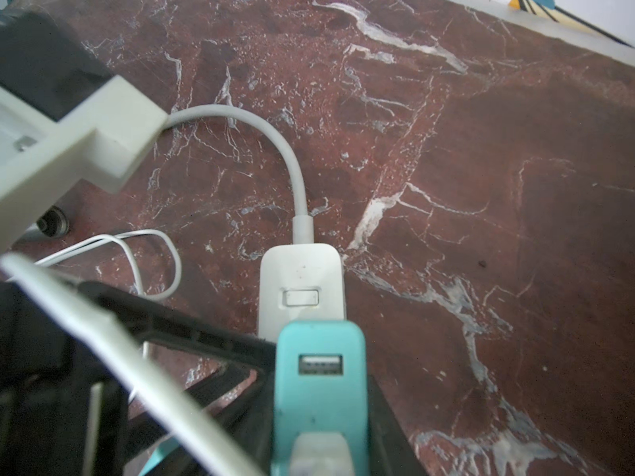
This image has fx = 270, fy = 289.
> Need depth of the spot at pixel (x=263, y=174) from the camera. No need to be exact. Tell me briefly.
About 0.18 m from the camera.
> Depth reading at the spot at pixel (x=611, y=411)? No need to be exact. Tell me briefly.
0.12 m from the camera.
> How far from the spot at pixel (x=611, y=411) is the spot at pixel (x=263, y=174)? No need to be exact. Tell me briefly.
Looks like 0.21 m.
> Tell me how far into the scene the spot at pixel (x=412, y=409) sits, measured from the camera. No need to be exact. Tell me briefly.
Somewhere near 0.13 m.
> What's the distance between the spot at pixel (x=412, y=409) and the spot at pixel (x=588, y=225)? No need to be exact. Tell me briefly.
0.13 m
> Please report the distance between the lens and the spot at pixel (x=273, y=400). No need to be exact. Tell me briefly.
Estimated at 0.08 m.
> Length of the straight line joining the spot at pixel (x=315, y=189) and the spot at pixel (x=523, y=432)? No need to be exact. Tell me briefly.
Roughly 0.15 m in a straight line.
